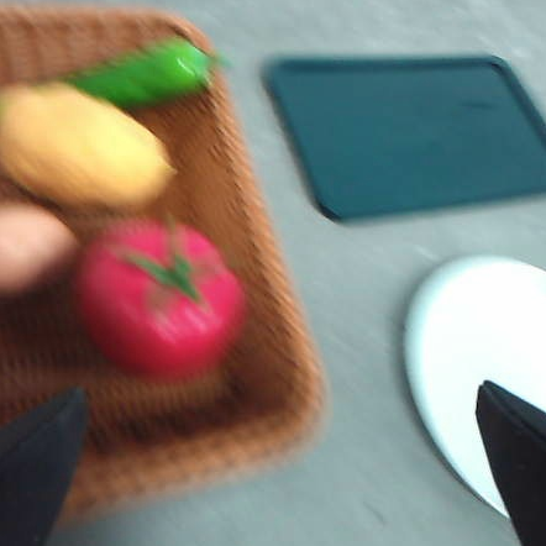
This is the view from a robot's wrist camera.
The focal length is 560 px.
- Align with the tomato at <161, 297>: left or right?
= left
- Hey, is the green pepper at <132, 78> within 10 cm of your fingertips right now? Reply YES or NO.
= NO
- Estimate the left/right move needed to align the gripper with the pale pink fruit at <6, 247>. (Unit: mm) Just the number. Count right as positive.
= -145
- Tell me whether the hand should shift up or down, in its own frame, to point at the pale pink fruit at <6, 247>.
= down
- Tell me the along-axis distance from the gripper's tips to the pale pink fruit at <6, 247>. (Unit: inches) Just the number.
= 6.8
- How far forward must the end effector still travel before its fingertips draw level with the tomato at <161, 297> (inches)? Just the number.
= 5.6
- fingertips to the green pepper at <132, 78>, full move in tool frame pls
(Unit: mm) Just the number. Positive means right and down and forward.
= -97, -57, 272
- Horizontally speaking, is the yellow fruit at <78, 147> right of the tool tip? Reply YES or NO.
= NO
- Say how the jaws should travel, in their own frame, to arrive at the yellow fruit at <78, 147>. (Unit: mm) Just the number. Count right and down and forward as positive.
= -114, -23, 208
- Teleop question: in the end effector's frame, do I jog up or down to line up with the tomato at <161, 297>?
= down
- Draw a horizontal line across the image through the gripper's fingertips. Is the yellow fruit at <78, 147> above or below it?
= above
